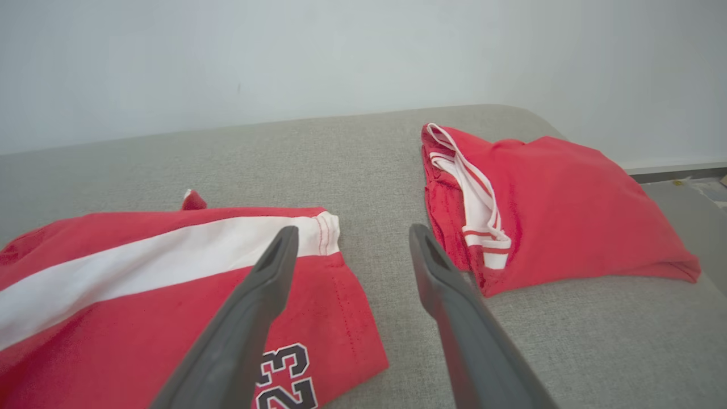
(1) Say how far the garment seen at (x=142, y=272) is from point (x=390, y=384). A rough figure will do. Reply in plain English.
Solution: About 163 mm.
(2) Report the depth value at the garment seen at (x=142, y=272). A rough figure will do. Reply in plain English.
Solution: Roughly 164 mm.
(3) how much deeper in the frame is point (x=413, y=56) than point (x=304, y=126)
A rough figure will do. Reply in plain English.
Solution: 112 mm farther.
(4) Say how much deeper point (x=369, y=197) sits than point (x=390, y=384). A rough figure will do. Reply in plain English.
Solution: Looks like 97 mm.
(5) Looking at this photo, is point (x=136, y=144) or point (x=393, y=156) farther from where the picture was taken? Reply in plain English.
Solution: Point (x=136, y=144), by depth.
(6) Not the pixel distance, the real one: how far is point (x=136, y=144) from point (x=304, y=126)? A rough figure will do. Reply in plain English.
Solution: That's roughly 224 mm.
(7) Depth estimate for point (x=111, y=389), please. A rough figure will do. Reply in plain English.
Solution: The depth is 141 mm.
